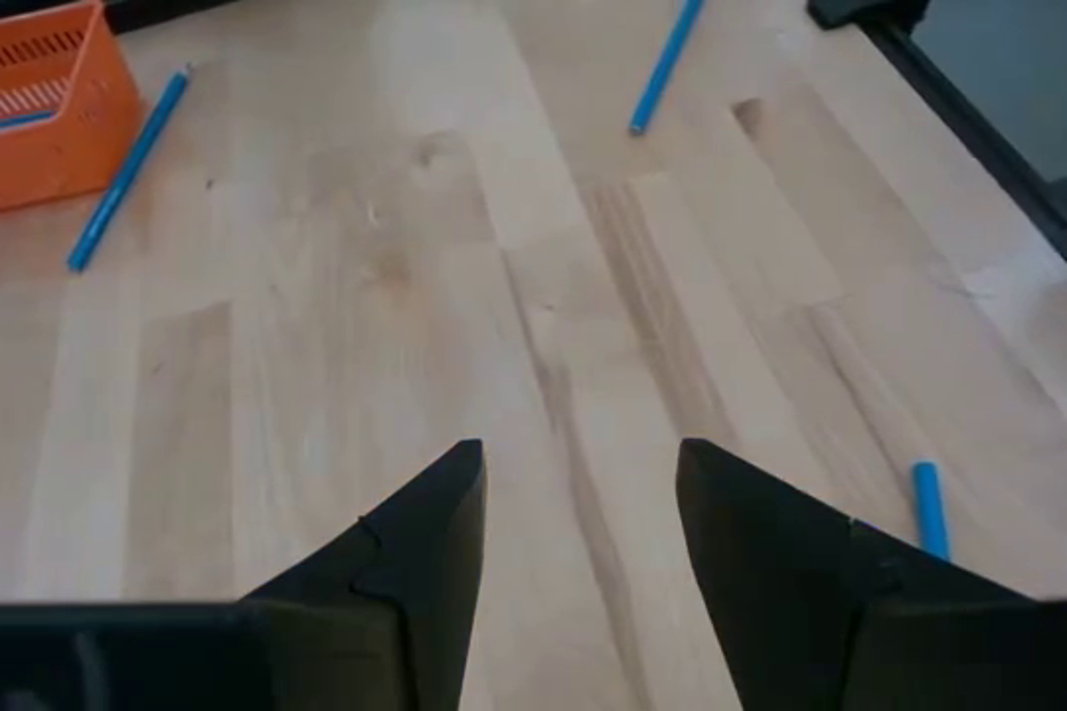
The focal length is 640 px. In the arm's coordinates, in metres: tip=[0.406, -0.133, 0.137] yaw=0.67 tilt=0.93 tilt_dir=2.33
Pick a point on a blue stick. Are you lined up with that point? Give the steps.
Blue stick: at (78, 259)
Spot straight below the gripper: (606, 627)
Offset right in the image: about -0.281 m
Offset up in the image: about 0.196 m
Image right, in the arm's axes = (cos(yaw), sin(yaw)) = (cos(0.67), sin(0.67)) = (0.784, 0.621)
Image up, in the arm's axes = (-sin(yaw), cos(yaw)) = (-0.621, 0.784)
Move = offset right * image right + offset up * image up = -0.281 * (0.784, 0.621) + 0.196 * (-0.621, 0.784) = (-0.342, -0.021) m
Target = tip + move = (0.406, -0.133) + (-0.342, -0.021) = (0.064, -0.154) m
Length of the move = sqrt((-0.342)^2 + (-0.021)^2) = 0.343 m
Lined up (within 0.02 m)? 0.343 >= 0.02, so no
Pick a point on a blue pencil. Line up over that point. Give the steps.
Blue pencil: at (925, 484)
Spot straight below the gripper: (606, 627)
Offset right in the image: about 0.119 m
Offset up in the image: about 0.044 m
Image right, in the arm's axes = (cos(yaw), sin(yaw)) = (cos(0.67), sin(0.67)) = (0.784, 0.621)
Image up, in the arm's axes = (-sin(yaw), cos(yaw)) = (-0.621, 0.784)
Move = offset right * image right + offset up * image up = 0.119 * (0.784, 0.621) + 0.044 * (-0.621, 0.784) = (0.066, 0.108) m
Target = tip + move = (0.406, -0.133) + (0.066, 0.108) = (0.472, -0.025) m
Length of the move = sqrt(0.066^2 + 0.108^2) = 0.127 m
Lined up to begin with (within 0.02 m)? 0.127 >= 0.02, so no
